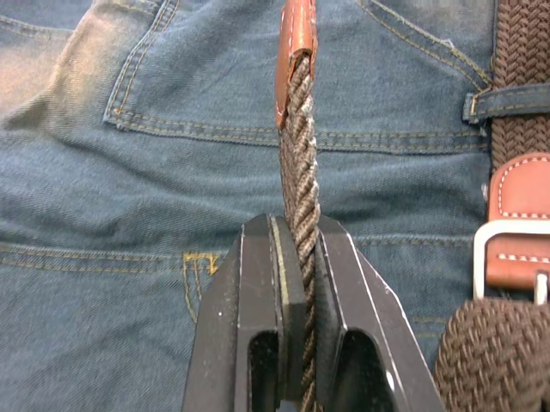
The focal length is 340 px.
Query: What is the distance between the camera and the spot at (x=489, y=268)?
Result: 11.2 cm
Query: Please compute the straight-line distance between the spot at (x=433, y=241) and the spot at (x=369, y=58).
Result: 11.3 cm
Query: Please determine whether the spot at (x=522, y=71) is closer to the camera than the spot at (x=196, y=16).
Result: Yes
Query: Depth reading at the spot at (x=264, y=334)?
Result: 5.7 cm
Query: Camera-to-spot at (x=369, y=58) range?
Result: 18.9 cm
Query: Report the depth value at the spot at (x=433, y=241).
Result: 13.2 cm
